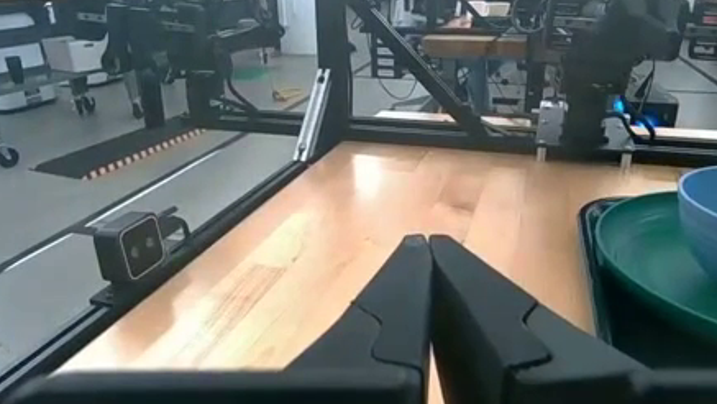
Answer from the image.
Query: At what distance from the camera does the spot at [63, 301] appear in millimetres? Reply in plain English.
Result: Estimated at 1687 mm.
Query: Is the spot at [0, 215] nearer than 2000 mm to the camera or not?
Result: no
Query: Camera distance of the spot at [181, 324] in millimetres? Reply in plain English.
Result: 396 mm, roughly.
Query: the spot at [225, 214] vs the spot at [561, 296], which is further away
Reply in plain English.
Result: The spot at [225, 214] is further.
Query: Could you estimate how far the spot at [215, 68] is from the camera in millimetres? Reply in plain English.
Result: I'd say 835 mm.
